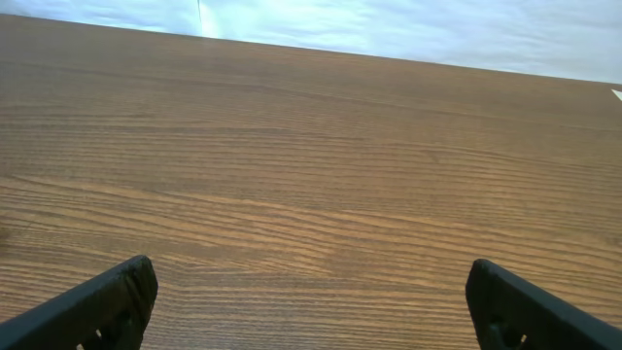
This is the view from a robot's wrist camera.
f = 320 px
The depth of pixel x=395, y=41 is 0.582 m.
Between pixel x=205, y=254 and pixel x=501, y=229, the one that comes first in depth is pixel x=205, y=254.
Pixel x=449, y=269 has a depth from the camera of 0.278 m.
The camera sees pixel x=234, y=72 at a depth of 0.505 m.
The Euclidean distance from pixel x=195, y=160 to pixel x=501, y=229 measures 0.327 m.
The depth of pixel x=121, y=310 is 0.082 m.
